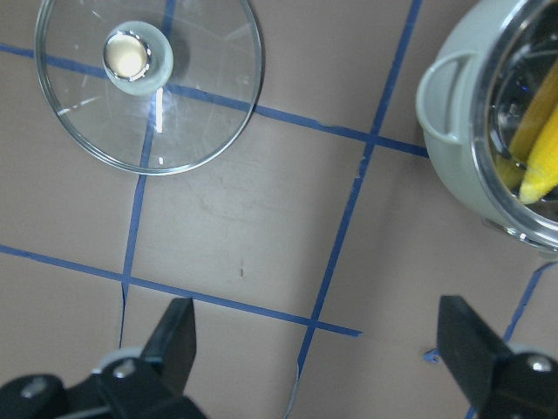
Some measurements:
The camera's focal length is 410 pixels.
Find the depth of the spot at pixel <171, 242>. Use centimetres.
48.9

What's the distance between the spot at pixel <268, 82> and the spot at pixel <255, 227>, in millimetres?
164

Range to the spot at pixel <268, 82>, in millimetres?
434

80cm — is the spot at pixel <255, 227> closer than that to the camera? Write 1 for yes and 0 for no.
1

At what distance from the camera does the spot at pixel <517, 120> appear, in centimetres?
39.0

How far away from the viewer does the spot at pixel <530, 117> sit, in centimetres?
38.7

